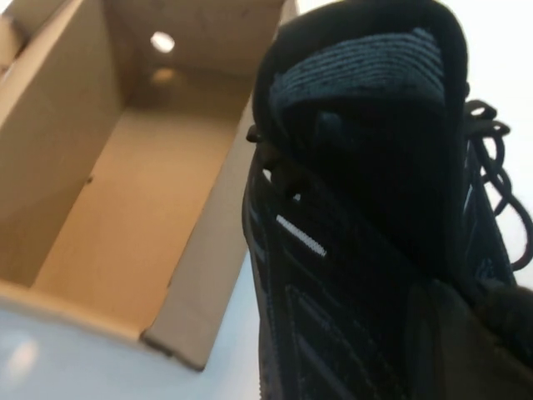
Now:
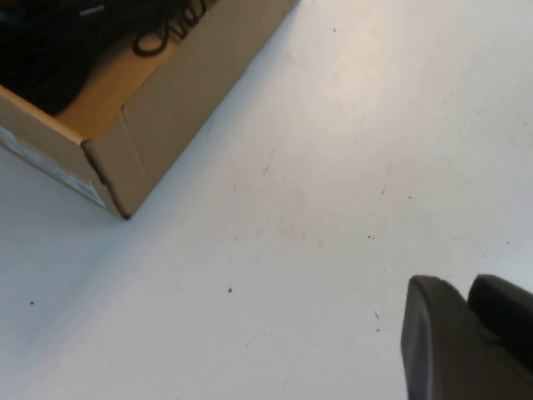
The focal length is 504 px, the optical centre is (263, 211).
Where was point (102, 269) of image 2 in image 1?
out of view
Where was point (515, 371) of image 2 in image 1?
on the gripper
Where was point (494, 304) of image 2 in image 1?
on the gripper
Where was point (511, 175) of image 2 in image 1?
out of view
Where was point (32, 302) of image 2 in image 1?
out of view
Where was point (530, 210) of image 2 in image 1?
out of view
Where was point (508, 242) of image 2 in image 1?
out of view
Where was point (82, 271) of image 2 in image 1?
out of view
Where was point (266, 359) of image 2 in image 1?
out of view
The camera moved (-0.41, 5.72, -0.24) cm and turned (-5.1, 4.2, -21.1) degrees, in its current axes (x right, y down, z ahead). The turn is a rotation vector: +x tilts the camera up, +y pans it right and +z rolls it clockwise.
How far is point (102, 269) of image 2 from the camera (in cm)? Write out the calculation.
In image 1: out of view, so can't triangulate
Depth: about 42.4 cm
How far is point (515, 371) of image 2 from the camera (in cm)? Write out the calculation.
In image 1: it moves with the camera, so can't triangulate
Depth: about 7.0 cm
